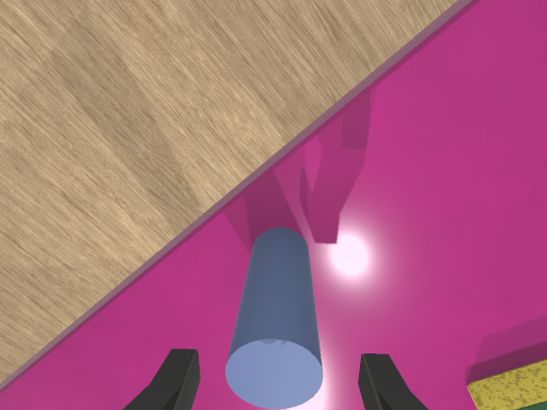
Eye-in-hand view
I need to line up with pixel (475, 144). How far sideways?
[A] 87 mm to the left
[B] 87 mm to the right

B

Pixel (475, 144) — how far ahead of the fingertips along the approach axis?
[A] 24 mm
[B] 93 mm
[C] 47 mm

C

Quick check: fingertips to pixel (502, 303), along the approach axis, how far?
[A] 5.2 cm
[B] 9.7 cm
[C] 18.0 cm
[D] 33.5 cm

A

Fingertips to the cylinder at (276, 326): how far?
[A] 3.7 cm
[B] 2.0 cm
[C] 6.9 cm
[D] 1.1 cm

A

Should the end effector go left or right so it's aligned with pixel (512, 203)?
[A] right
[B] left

A

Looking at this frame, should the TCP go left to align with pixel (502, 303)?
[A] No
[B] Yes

A

